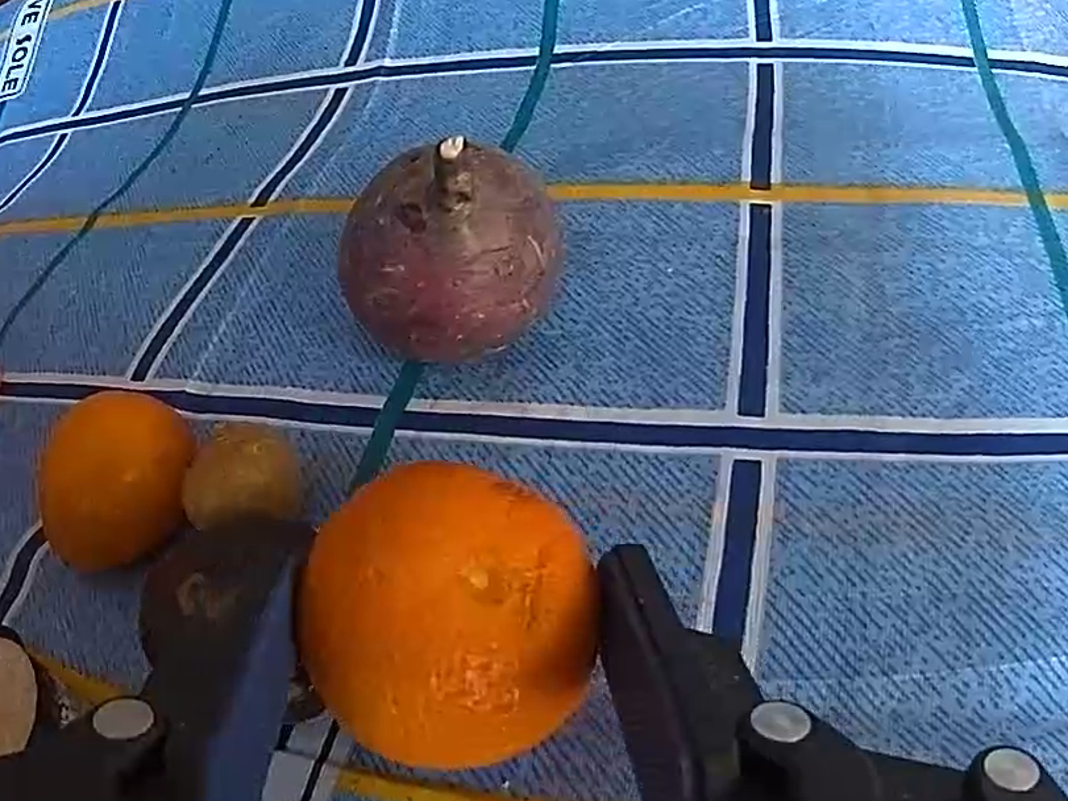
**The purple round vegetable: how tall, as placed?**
2.0 inches.

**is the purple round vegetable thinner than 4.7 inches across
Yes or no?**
Yes.

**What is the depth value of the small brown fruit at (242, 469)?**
6.1 inches.

